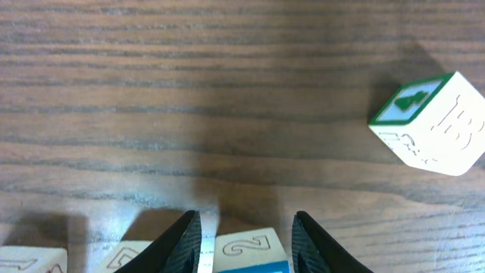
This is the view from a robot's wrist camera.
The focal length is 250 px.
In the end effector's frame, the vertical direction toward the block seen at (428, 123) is up.
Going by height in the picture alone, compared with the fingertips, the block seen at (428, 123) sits higher.
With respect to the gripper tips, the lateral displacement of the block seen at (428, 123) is 0.07 metres right.
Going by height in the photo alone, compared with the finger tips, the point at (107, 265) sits lower.
